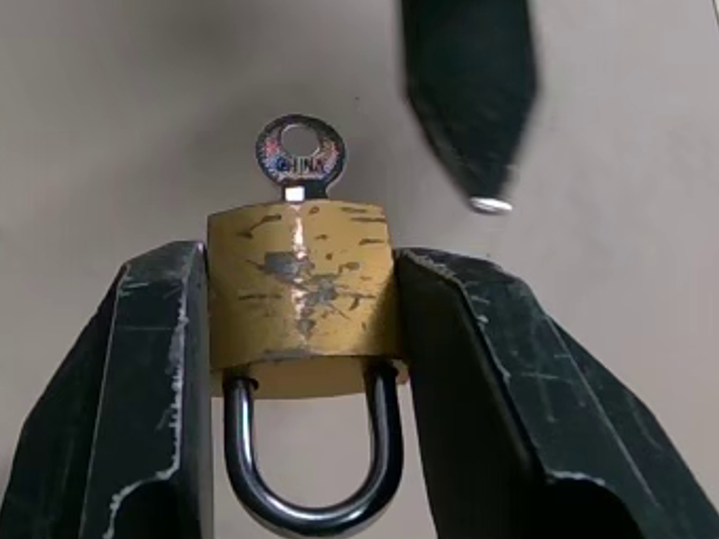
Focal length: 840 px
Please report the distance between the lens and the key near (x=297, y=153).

about 12.2 centimeters

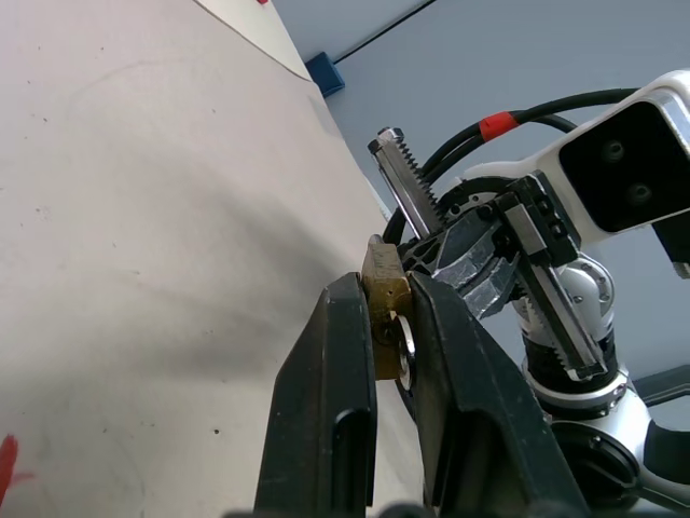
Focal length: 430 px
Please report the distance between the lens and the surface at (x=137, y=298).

about 13.3 centimeters

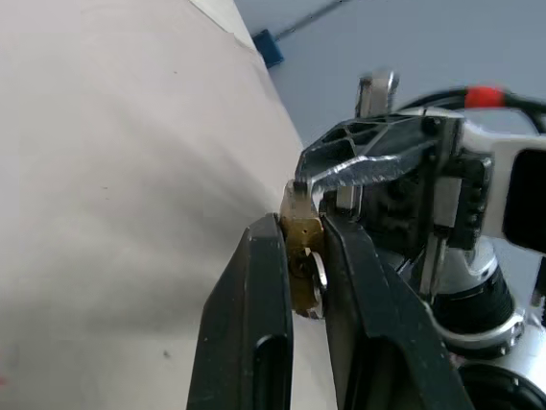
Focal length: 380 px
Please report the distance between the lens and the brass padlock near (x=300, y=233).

about 9.1 centimeters

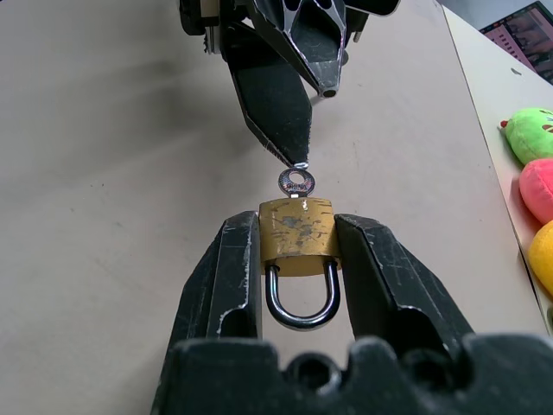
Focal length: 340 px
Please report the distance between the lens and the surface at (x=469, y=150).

about 34.9 centimeters

